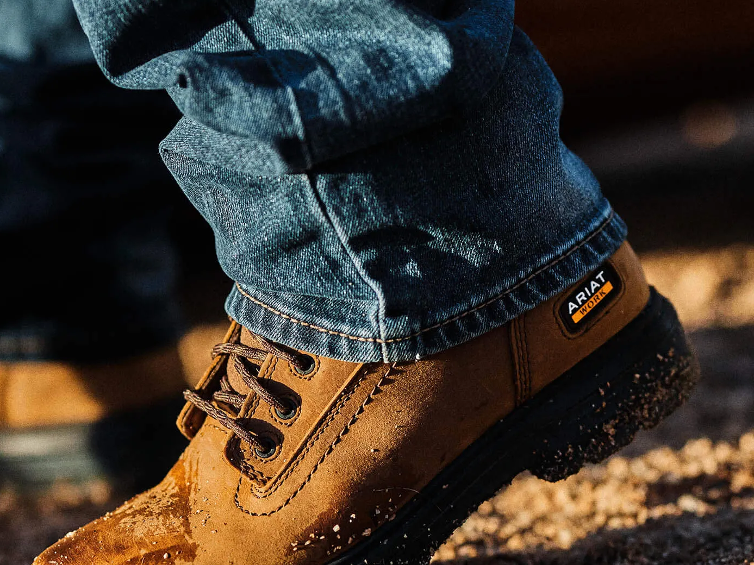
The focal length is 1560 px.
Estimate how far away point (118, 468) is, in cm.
83.2
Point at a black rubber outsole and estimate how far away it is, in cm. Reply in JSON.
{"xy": [455, 491], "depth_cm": 61.9}
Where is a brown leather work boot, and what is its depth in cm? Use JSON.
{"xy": [351, 468], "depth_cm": 60.6}
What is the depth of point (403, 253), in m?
0.589
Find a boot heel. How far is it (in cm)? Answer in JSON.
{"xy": [616, 393], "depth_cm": 63.5}
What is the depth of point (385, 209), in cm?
57.9
